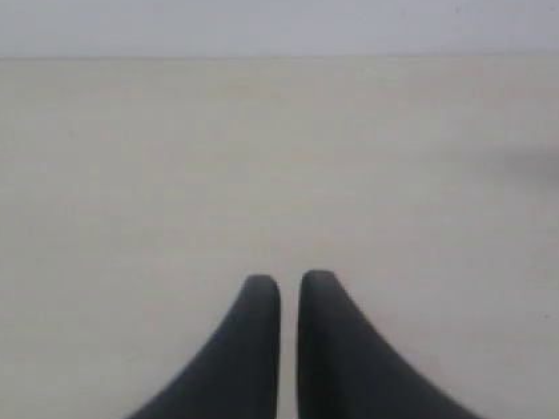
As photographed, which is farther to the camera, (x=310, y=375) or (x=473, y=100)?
(x=473, y=100)

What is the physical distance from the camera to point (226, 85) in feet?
2.053

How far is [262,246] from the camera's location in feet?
1.389

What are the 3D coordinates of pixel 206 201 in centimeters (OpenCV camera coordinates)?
(-5.2, -0.6, 46.7)

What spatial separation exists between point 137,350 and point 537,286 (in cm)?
22.9

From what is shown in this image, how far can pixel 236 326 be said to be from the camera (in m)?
0.095

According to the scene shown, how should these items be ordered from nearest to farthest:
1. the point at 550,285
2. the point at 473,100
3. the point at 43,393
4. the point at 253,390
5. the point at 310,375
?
the point at 253,390 < the point at 310,375 < the point at 43,393 < the point at 550,285 < the point at 473,100

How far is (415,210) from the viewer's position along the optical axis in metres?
0.449

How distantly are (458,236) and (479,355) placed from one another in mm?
100

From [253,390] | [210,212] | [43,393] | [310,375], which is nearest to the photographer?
[253,390]

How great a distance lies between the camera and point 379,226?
43.5 centimetres

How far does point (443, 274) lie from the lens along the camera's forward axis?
15.58 inches

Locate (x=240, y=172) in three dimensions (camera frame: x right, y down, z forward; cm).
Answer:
(-3.0, -2.8, 49.8)

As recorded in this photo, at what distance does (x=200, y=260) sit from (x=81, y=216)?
102mm

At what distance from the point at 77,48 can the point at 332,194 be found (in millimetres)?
361

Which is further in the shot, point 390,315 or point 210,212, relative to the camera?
point 210,212

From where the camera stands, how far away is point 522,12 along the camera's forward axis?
2.068 ft

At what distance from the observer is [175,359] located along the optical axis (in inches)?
13.79

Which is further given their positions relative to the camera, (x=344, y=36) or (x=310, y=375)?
(x=344, y=36)

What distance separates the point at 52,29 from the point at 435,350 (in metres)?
0.516

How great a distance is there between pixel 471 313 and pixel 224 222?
171 mm

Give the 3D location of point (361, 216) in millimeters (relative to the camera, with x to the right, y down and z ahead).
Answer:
(56, 4, 446)

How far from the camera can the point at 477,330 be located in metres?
0.358
